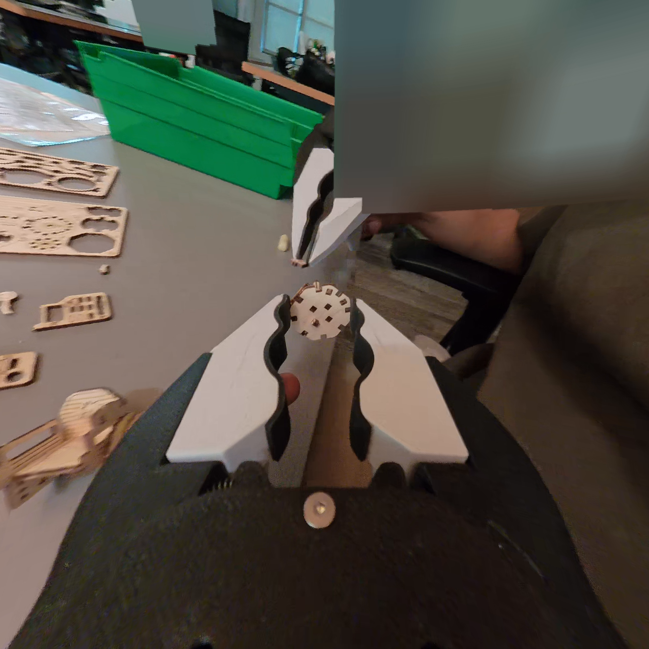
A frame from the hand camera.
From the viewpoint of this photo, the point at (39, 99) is 44.0 cm away.
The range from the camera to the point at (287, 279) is 28.2 cm.
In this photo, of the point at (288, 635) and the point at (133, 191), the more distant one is the point at (133, 191).
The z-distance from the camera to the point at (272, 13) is 493.1 cm.
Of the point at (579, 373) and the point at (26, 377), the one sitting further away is the point at (579, 373).
